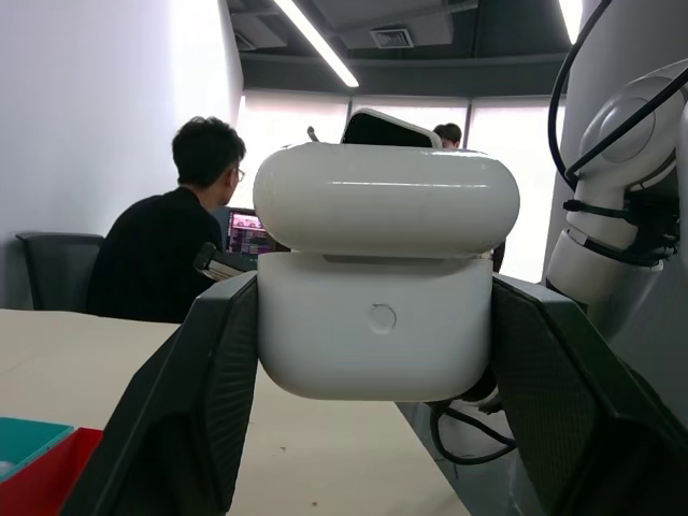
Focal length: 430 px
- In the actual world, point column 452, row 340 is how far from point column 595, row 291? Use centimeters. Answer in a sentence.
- Between point column 452, row 340 and point column 595, row 291, the distance is 26 centimeters.
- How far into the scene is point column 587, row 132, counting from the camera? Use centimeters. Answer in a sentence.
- The depth of point column 587, row 132 is 30 centimeters.
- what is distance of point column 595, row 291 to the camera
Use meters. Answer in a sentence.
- The distance from the camera to point column 595, row 291 is 0.30 meters.
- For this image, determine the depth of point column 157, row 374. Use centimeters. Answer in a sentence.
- Point column 157, row 374 lies at roughly 6 centimeters from the camera.
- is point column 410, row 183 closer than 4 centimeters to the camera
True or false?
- false
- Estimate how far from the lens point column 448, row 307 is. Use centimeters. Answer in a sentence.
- In camera coordinates, point column 448, row 307 has a depth of 9 centimeters.
